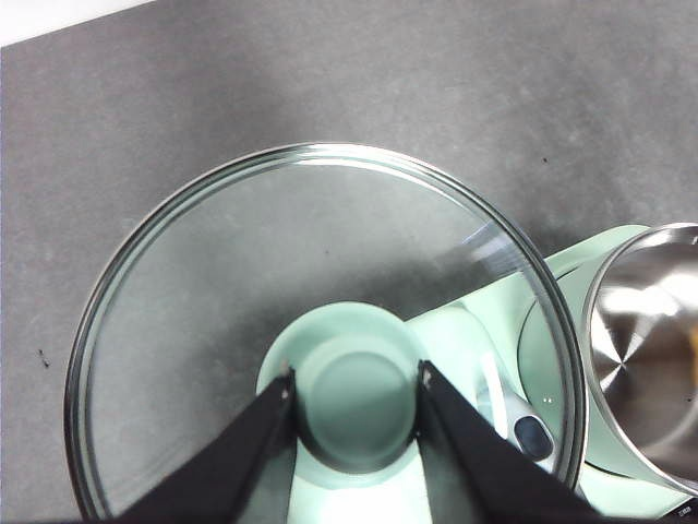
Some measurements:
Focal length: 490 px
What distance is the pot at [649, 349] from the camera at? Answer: 37.2 cm
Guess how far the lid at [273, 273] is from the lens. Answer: 41.3 cm
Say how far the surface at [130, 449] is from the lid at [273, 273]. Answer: 16.8 cm
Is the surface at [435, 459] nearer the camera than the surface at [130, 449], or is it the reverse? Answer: the surface at [435, 459]
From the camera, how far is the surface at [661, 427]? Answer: 35.9 cm
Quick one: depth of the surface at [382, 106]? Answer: 46.4 cm
